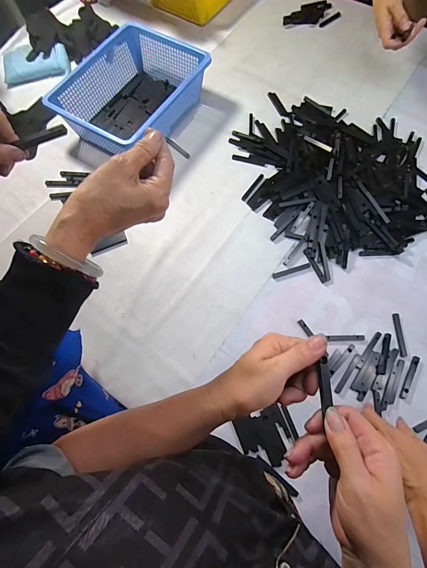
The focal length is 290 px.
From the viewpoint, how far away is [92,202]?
0.777ft

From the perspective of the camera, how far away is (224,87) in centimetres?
77.0

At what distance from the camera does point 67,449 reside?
0.286 metres

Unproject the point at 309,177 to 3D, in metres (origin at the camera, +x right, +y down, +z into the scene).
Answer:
(0.207, -0.229, 0.629)

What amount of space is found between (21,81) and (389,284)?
1.066 meters

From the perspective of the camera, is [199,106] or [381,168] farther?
[199,106]

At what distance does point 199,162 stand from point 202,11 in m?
0.526

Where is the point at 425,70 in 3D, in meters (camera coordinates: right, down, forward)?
(0.564, -0.569, 0.776)

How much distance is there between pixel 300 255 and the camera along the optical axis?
58.1 centimetres

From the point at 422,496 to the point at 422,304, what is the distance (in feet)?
1.065

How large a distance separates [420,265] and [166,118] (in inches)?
23.94

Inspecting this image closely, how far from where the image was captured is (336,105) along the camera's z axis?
0.717 m

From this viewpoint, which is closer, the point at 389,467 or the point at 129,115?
the point at 389,467

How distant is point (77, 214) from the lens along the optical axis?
0.774 ft

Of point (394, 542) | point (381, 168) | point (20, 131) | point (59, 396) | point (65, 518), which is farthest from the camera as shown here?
point (20, 131)

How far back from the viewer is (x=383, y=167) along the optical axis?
24.89 inches

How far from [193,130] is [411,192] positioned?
1.675 ft

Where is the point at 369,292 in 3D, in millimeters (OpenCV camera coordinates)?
(297, 15, 555)

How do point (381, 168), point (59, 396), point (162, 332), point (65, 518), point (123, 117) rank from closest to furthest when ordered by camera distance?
point (65, 518)
point (59, 396)
point (162, 332)
point (381, 168)
point (123, 117)

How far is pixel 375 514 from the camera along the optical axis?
208 mm

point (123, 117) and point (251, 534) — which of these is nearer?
point (251, 534)

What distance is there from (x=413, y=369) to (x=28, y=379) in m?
0.561

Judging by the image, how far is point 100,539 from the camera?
0.568ft
